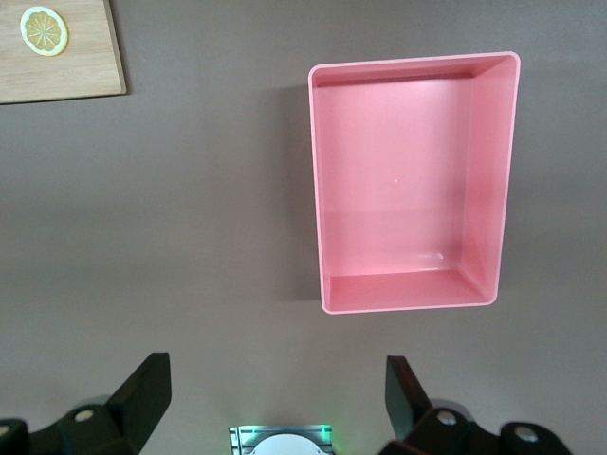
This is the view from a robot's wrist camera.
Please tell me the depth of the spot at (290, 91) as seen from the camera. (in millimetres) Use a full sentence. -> In this image, the depth of the spot at (290, 91) is roughly 518 millimetres.
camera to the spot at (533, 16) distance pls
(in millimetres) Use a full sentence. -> The camera sees the spot at (533, 16) at a depth of 486 millimetres.
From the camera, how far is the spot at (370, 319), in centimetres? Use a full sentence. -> Relative to the camera, the spot at (370, 319) sits at a depth of 62.8 centimetres.
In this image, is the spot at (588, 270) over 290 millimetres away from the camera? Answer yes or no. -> yes
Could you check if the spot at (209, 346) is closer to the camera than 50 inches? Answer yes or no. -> yes
